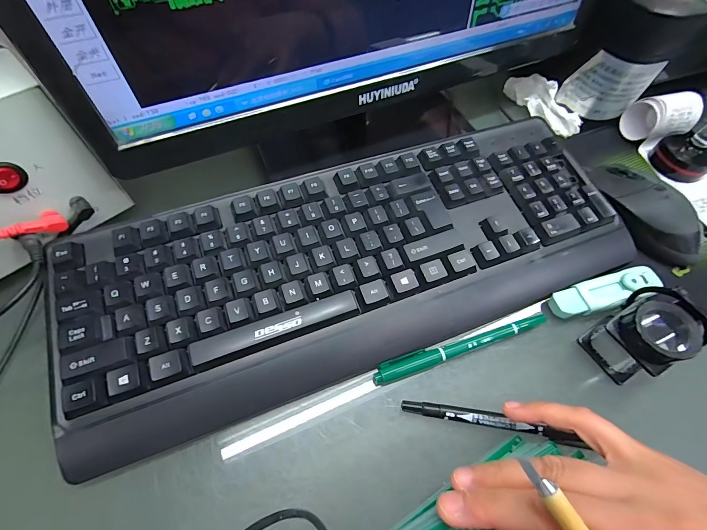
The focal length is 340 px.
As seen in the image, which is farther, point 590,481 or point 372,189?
point 372,189

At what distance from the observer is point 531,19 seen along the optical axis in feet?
0.989

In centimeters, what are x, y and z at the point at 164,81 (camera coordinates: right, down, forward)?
(-25.6, -24.9, 45.8)

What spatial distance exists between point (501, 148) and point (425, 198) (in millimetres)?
99

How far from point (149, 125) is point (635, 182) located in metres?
0.402

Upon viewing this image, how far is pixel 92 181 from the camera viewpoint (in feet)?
0.843

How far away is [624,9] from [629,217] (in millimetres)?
189

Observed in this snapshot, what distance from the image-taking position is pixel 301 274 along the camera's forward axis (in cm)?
24.1

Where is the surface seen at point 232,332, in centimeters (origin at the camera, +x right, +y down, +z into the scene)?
(-7.9, 4.4, 22.1)

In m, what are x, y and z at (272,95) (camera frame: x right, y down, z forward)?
(-0.060, -0.125, 0.250)

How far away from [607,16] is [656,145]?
0.463 feet

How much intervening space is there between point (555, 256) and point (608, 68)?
21.6cm

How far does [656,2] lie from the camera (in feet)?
0.976

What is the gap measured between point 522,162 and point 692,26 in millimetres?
200

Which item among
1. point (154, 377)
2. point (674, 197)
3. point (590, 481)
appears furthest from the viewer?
point (674, 197)

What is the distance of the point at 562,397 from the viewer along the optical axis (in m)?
0.244

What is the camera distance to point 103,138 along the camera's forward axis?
221mm

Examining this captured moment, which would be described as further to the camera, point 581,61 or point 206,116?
point 581,61

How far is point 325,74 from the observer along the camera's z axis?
25.7 cm

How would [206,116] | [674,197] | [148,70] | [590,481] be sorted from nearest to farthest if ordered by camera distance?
1. [590,481]
2. [206,116]
3. [674,197]
4. [148,70]

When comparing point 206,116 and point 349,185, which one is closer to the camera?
point 206,116

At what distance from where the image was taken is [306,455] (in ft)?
0.702

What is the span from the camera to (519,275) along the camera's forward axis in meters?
0.269
